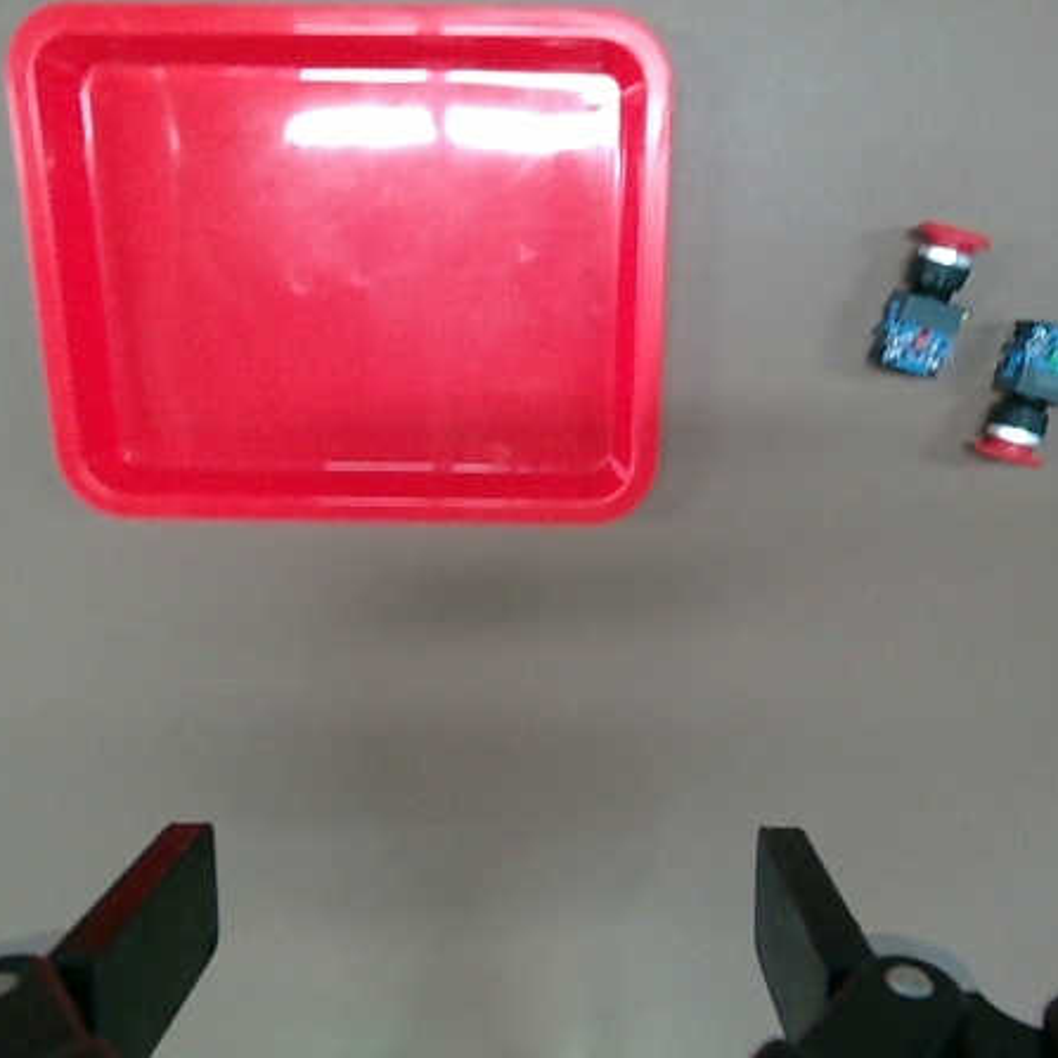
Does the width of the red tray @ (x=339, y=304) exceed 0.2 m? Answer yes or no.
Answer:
yes
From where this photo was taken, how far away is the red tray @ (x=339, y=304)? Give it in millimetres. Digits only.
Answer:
507
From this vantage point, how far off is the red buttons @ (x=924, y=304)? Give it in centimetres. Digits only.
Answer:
48.5
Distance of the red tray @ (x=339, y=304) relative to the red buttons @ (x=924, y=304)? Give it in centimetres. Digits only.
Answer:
31.6
